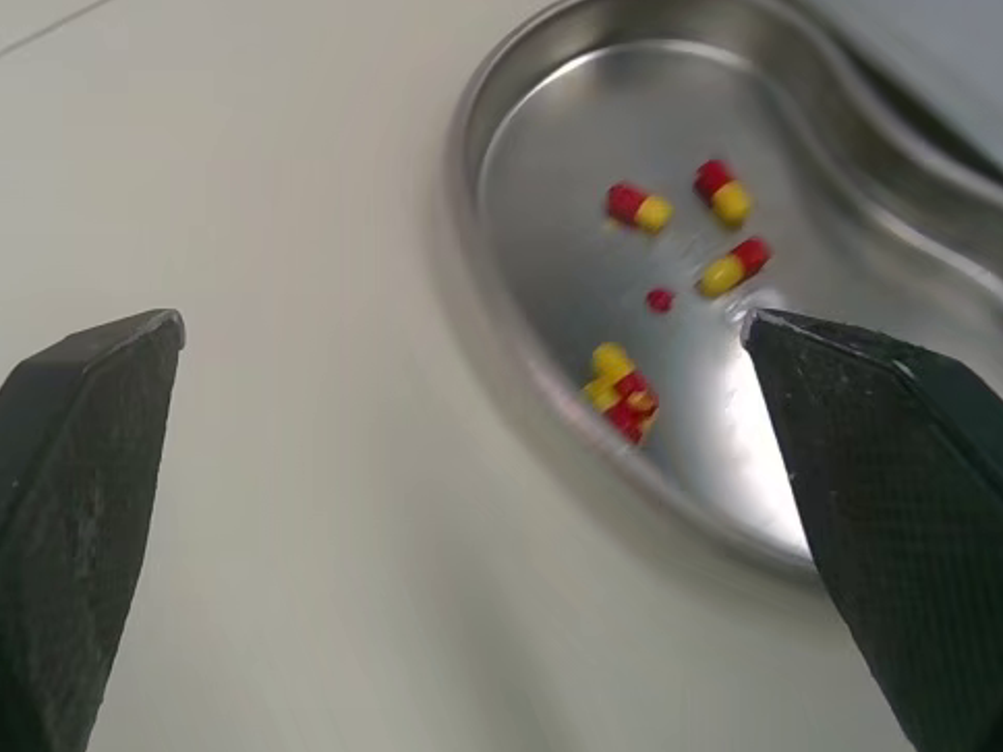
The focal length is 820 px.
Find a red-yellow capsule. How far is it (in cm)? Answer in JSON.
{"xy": [740, 264], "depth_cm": 20.5}
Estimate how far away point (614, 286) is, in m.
0.211
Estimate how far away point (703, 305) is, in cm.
20.5
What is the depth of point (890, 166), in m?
0.203
